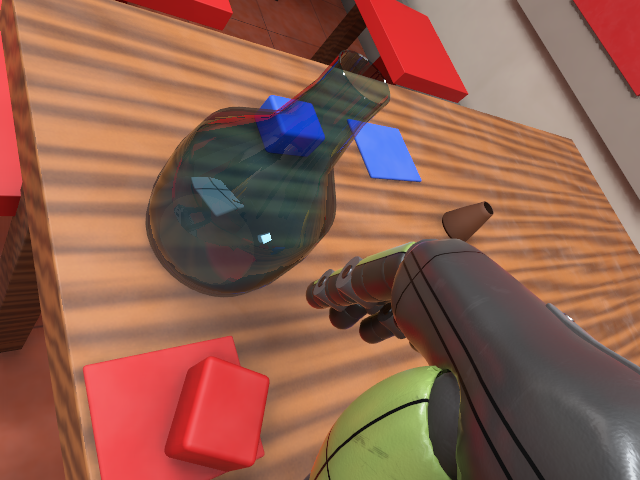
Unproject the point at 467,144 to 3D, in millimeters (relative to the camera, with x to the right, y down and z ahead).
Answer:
(220, -142, 680)

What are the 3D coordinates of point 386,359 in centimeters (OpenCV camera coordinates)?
(5.5, 9.9, 37.7)

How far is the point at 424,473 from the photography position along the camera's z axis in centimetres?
8.9

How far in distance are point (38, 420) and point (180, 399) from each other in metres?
0.786

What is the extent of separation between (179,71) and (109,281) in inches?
7.92

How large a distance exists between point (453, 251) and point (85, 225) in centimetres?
23.2

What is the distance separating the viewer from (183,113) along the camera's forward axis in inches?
14.32

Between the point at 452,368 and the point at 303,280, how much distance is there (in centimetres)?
26.8

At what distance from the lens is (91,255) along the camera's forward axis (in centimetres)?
26.9

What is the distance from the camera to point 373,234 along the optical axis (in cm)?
44.2

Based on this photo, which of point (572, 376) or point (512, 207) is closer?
point (572, 376)

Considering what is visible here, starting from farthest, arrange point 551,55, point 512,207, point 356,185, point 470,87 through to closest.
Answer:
point 470,87
point 551,55
point 512,207
point 356,185

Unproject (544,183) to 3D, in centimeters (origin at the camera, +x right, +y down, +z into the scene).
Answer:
(39.9, -10.0, 80.9)

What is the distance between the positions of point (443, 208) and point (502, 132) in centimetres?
33.6

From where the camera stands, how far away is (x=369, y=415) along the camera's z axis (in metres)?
0.098

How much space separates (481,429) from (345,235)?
34.0 centimetres

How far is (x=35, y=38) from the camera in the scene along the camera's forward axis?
31.2 cm

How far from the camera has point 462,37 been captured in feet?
6.631

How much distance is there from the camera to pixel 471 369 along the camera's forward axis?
9.0 cm

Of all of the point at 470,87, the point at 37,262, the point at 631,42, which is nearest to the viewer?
the point at 37,262

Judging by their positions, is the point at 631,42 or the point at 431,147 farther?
the point at 631,42

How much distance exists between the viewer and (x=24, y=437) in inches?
32.62

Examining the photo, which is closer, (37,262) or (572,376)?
(572,376)
